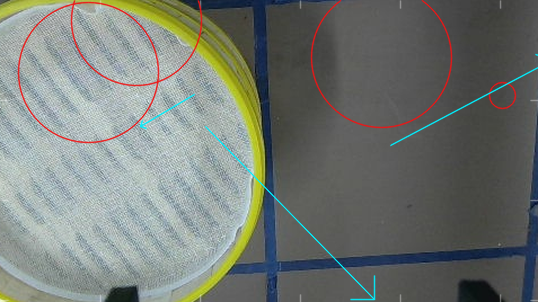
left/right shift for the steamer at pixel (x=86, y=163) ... 13.2 cm to the left.
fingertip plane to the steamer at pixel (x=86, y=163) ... 20.7 cm.
